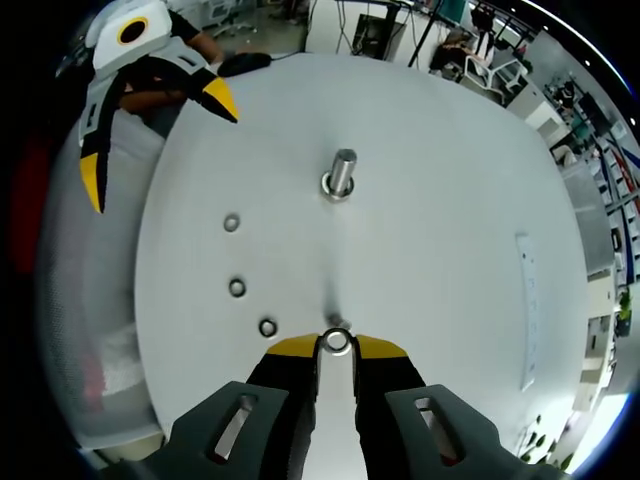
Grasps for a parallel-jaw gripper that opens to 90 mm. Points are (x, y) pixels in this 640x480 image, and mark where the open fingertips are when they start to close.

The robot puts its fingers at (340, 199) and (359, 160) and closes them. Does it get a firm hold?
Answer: Yes

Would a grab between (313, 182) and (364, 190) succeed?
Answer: Yes

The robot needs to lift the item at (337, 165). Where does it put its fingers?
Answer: [[320, 169], [360, 181]]

